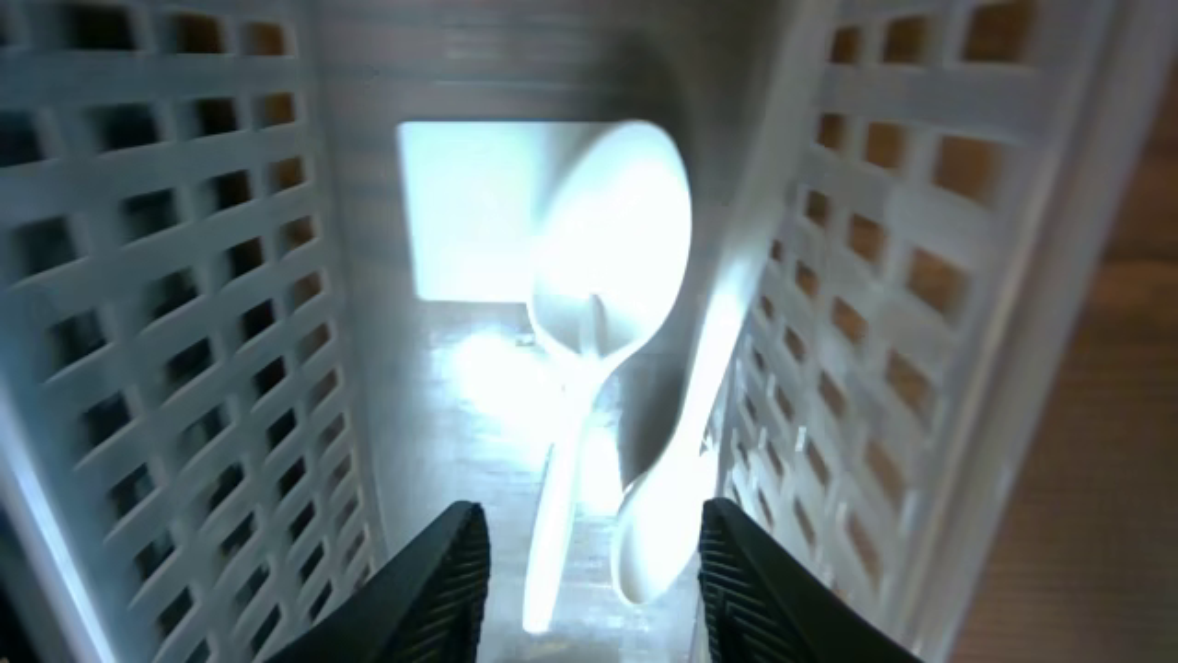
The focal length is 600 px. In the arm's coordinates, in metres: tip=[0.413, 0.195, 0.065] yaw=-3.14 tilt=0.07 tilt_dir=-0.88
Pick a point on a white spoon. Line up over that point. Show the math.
White spoon: pixel (615, 232)
Where the gripper would land: (596, 375)
Offset right in the image ~ 0.004 m
Offset up in the image ~ 0.037 m
Image right, in the arm's axes = (cos(yaw), sin(yaw)) = (cos(-3.14), sin(-3.14)) = (-1.000, -0.002)
Image up, in the arm's axes = (-sin(yaw), cos(yaw)) = (0.002, -1.000)
Move = offset right * image right + offset up * image up = 0.004 * (-1.000, -0.002) + 0.037 * (0.002, -1.000) = (-0.004, -0.037) m
Goal = tip + move = (0.413, 0.195) + (-0.004, -0.037) = (0.409, 0.158) m
Length of the move = sqrt((-0.004)**2 + (-0.037)**2) = 0.037 m
Lined up before the move (within 0.02 m)? 0.037 >= 0.02, so no
